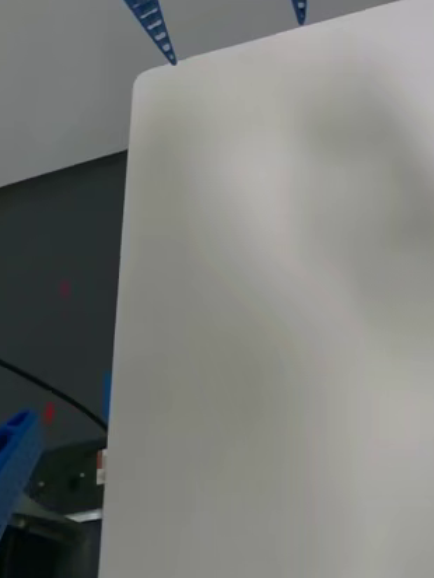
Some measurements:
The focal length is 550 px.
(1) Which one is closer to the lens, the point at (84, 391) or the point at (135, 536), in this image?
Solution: The point at (135, 536).
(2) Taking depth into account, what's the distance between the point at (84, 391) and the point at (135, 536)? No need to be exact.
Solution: Roughly 1.1 metres.
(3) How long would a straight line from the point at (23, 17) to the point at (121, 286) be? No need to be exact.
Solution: Roughly 1.4 metres.
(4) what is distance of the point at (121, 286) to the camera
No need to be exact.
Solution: Roughly 0.7 metres.
